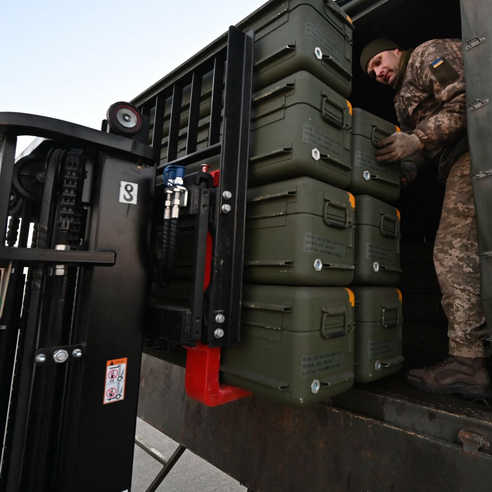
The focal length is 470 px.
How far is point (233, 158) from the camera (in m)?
1.770
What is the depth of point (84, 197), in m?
1.536
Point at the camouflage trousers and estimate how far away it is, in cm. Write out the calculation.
Position in the image: (460, 264)
Opposite edges: (455, 163), (467, 357)
Apparent size = √((467 - 455)² + (357 - 163)²) = 194 px
True size ≈ 81.3 cm
Depth = focal length × true size / apparent size = 470 × 81.3 / 194 = 197.0 cm
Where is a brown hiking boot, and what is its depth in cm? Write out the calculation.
Position in the image: (454, 377)
Opposite edges: (405, 375), (489, 379)
Apparent size = √((489 - 405)² + (379 - 375)²) = 84 px
True size ≈ 33.7 cm
Depth = focal length × true size / apparent size = 470 × 33.7 / 84 = 188.6 cm
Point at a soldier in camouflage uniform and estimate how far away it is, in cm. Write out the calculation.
Position in the image: (457, 224)
Opposite edges: (418, 48), (475, 396)
Apparent size = √((475 - 418)² + (396 - 48)²) = 353 px
True size ≈ 152.3 cm
Depth = focal length × true size / apparent size = 470 × 152.3 / 353 = 202.8 cm
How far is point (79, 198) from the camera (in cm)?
153.9
